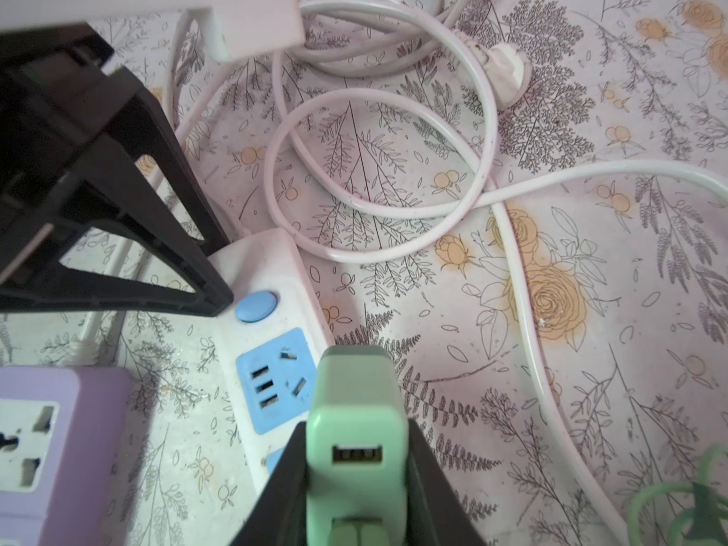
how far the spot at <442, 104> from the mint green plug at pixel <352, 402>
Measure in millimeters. roughly 203 mm
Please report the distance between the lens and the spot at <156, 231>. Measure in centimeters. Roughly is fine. roughly 11 cm
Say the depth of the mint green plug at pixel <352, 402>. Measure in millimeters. roughly 77 mm
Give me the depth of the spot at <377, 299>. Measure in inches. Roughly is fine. roughly 7 in
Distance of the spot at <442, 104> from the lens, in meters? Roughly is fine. roughly 0.21 m
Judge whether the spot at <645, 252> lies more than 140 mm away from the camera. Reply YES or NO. YES
